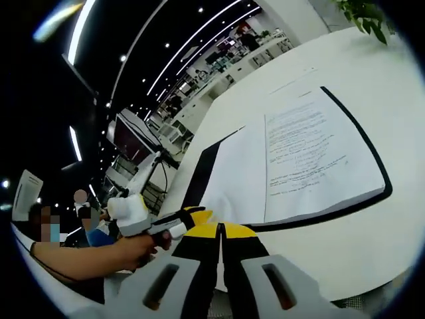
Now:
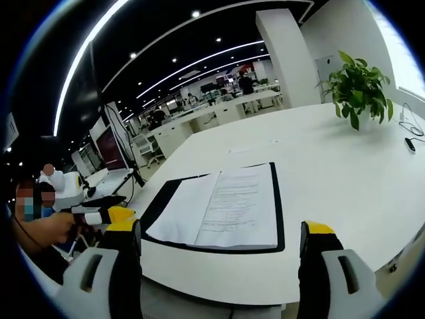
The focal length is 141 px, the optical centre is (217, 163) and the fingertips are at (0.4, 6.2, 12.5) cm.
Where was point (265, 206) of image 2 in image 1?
[346, 132]
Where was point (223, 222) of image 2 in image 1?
[299, 174]
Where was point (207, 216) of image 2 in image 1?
[271, 173]
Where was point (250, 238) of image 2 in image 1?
[349, 185]
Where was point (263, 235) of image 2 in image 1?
[367, 174]
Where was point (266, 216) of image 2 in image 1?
[356, 146]
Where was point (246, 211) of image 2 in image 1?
[325, 148]
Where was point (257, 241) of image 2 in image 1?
[360, 187]
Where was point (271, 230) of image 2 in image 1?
[372, 165]
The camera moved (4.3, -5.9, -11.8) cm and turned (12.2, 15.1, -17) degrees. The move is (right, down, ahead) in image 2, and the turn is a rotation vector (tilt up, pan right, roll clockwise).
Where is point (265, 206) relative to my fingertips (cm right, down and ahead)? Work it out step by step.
Same point in image 1: (346, 132)
Lens distortion: too large to triangulate
Depth by eye ~ 31.5 cm
Right of the camera ~ 11.5 cm
Down from the camera ~ 10.5 cm
Offset = (right, down, depth) - fingertips = (11.5, 10.5, 31.5) - (0.4, 6.2, 12.5) = (11.1, 4.3, 19.0) cm
Between the fingers? no
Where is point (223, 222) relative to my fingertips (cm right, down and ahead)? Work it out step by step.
Same point in image 1: (299, 174)
Lens distortion: too large to triangulate
Depth by eye ~ 31.7 cm
Right of the camera ~ 1.3 cm
Down from the camera ~ 14.4 cm
Offset = (right, down, depth) - fingertips = (1.3, 14.4, 31.7) - (0.4, 6.2, 12.5) = (0.9, 8.2, 19.2) cm
Between the fingers? no
